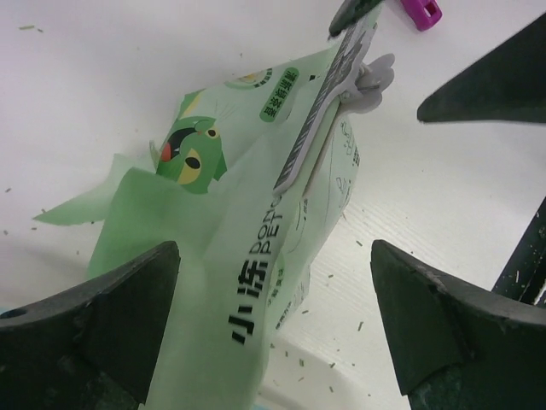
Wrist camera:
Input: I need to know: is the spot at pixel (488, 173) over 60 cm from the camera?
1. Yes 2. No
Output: 2
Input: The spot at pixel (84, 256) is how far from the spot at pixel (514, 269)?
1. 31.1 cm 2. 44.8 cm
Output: 2
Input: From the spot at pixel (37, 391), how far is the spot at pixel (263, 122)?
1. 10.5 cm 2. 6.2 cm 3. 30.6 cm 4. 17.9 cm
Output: 4
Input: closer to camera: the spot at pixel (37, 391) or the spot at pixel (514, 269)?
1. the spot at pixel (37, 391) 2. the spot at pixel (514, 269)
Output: 1
